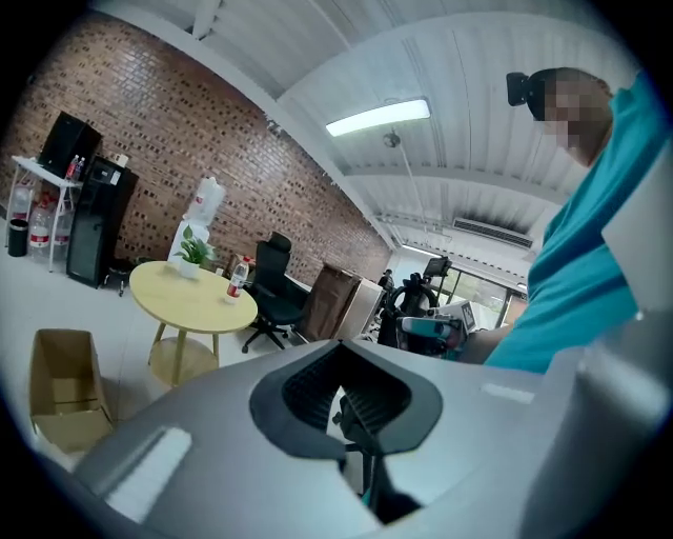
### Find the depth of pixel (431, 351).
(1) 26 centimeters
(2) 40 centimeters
1

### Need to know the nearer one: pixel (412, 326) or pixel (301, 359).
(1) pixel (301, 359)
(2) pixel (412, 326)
1

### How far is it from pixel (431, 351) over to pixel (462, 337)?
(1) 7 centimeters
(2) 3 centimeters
1

